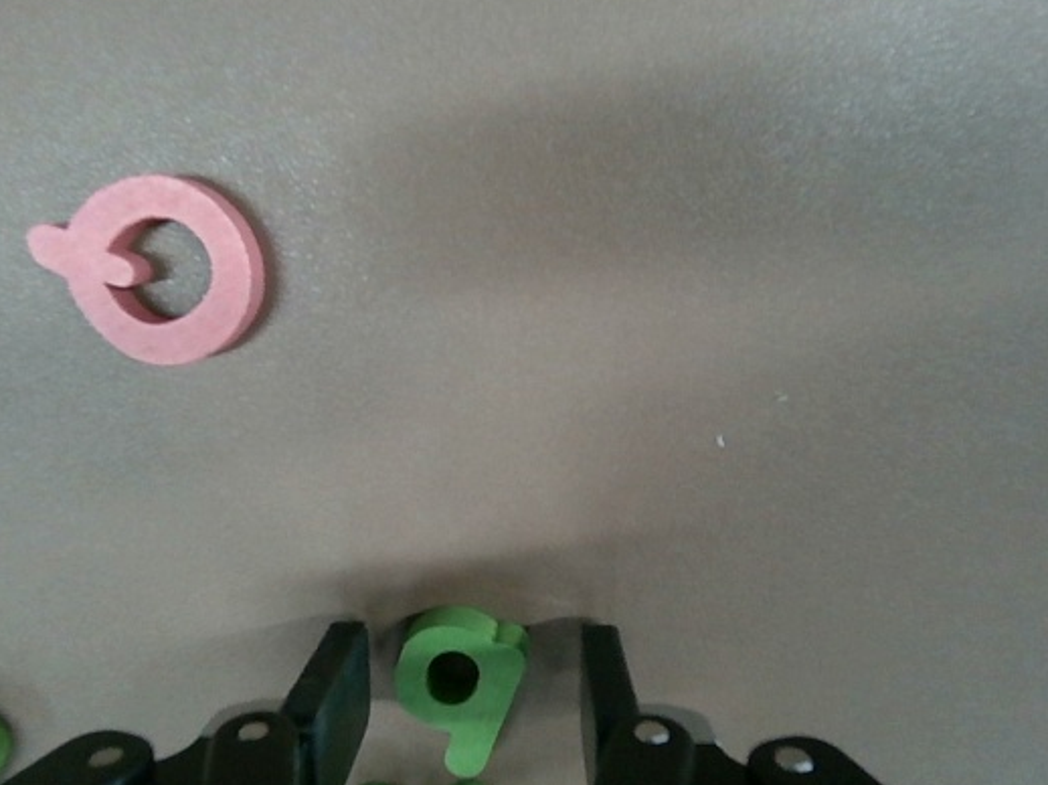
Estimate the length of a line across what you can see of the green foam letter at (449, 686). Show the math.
True size: about 2.4 cm
Edge pixels: (397, 667), (509, 708)
Size in the image = sqrt((509 - 397)^2 + (708 - 667)^2) = 119 px
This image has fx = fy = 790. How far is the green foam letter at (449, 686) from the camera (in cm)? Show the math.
Depth = focal length * true size / size in the image = 790 * 2.4 / 119 = 15.9 cm
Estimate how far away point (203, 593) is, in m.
0.157
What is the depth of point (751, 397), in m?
0.148
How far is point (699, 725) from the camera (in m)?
0.161
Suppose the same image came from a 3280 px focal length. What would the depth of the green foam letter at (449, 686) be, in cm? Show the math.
Depth = focal length * true size / size in the image = 3280 * 2.4 / 119 = 66.2 cm
